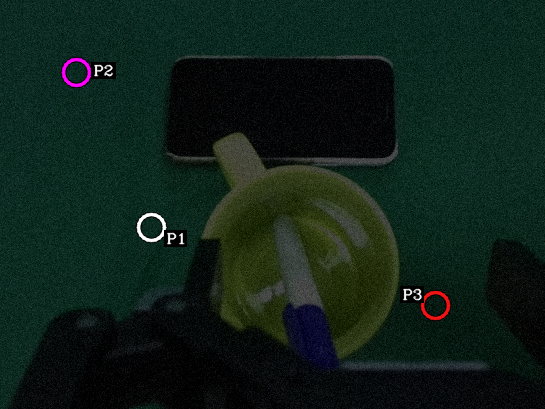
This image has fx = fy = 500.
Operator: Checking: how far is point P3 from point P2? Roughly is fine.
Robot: 278 millimeters
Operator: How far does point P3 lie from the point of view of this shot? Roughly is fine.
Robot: 295 millimeters
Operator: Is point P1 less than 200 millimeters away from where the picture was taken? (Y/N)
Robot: N
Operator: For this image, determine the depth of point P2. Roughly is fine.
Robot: 337 millimeters
